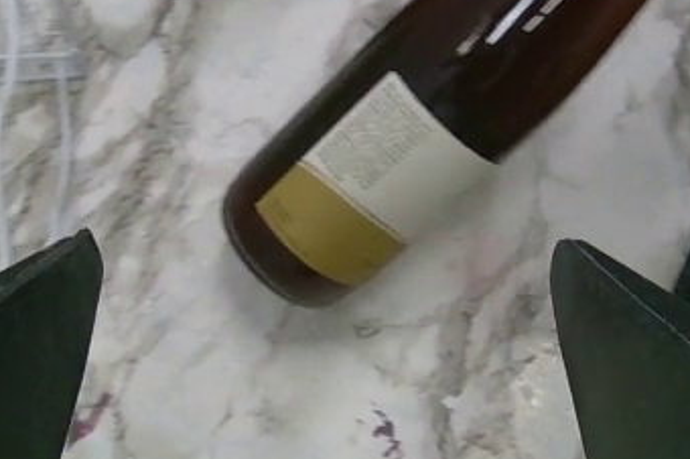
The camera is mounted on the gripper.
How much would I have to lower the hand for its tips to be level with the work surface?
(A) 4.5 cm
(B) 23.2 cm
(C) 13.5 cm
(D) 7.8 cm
B
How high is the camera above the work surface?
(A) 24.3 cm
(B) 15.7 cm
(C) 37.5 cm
C
